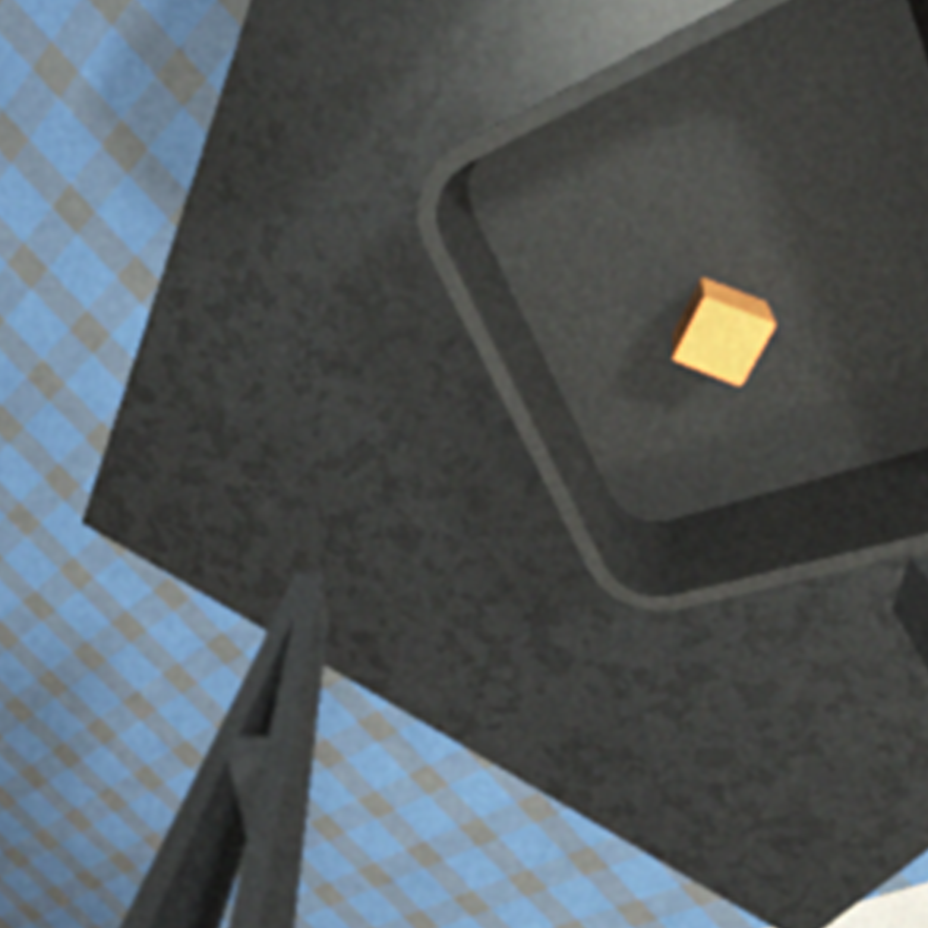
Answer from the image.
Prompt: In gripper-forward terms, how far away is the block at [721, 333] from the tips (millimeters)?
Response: About 136 mm, forward only.

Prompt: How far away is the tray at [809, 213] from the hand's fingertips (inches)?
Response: It's 7.2 in.

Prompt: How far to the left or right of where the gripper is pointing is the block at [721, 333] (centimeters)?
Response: Probably 6.5 cm right.

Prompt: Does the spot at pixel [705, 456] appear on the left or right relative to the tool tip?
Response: I'm going with right.

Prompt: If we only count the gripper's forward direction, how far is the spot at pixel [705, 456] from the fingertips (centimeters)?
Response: About 15.0 cm.

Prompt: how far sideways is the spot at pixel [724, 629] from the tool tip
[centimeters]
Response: I'd say 9.1 cm right.

